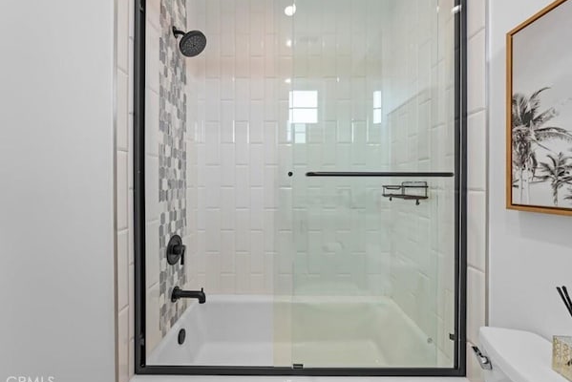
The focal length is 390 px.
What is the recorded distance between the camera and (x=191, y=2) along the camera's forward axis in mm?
2146

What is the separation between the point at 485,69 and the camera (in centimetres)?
123

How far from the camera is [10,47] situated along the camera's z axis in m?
1.05

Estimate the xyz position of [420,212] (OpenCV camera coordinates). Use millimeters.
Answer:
(496, 79, 1434)

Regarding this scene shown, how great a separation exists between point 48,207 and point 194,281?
1.24m

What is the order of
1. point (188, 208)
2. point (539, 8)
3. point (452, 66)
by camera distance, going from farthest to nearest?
point (188, 208) > point (452, 66) > point (539, 8)

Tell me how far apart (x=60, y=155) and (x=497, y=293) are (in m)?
1.35

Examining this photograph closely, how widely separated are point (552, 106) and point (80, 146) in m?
1.24

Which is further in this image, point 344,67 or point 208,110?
point 208,110

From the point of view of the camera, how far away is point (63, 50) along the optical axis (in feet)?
3.60

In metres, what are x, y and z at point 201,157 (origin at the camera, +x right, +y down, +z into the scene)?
(-0.51, -0.20, 2.32)

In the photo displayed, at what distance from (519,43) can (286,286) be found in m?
1.09

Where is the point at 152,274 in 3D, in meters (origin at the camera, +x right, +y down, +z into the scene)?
(-0.52, 0.32, 1.50)

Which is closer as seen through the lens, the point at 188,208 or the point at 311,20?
the point at 311,20

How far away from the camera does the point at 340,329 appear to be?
1.44 meters

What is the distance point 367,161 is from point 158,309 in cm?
102

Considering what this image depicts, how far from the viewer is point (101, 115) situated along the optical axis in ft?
3.74

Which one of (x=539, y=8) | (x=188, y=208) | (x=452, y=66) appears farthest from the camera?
(x=188, y=208)

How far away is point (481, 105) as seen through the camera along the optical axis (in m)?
1.24

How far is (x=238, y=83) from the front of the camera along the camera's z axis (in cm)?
229

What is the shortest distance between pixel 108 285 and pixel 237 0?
1.78 metres

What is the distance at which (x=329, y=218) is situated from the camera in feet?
4.71

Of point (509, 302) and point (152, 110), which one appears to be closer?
point (509, 302)
